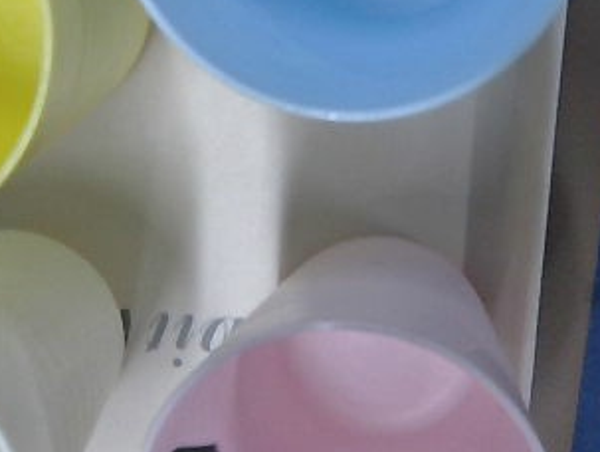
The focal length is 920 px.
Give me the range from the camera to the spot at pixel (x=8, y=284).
21.5 centimetres.

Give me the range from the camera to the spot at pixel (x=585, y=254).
23.4 centimetres.

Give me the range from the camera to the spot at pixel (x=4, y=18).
23.2 centimetres.

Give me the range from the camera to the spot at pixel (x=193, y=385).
17.1 centimetres.

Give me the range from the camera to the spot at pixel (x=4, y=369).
18.7 centimetres.

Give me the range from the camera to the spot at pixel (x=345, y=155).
23.3 centimetres.

